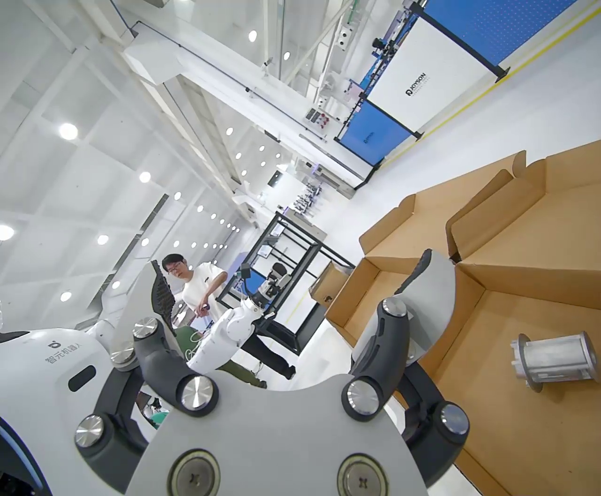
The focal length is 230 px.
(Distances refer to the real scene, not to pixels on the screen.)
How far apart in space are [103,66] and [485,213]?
4003 mm

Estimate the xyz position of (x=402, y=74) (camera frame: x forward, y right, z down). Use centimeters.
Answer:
(271.9, 144.7, -211.0)

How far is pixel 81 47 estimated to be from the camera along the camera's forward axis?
89.60 inches

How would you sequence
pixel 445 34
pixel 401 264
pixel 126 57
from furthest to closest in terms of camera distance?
1. pixel 126 57
2. pixel 445 34
3. pixel 401 264

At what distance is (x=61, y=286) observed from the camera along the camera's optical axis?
353.5cm

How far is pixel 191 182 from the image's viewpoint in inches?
204.12

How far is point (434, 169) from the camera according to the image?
7.291 feet

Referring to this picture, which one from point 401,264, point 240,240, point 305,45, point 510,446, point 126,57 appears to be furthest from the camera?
point 240,240

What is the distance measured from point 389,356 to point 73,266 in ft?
16.39

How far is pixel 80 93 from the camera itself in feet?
8.21

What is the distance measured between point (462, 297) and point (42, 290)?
5.03 meters

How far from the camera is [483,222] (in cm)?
33.4

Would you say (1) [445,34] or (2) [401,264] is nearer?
(2) [401,264]

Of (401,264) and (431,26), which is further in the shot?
(431,26)

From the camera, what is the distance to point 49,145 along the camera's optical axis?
2.47 metres

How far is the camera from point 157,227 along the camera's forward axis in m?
4.87

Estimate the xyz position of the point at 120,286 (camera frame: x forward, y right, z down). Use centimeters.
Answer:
(473.5, -358.4, 98.2)

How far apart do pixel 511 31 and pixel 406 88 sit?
121.4cm

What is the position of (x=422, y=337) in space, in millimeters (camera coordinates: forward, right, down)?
(79, 49, 36)

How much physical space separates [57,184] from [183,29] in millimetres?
2598

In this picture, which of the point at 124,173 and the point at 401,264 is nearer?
the point at 401,264

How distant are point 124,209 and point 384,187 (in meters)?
4.38

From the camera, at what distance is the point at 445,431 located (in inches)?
2.42
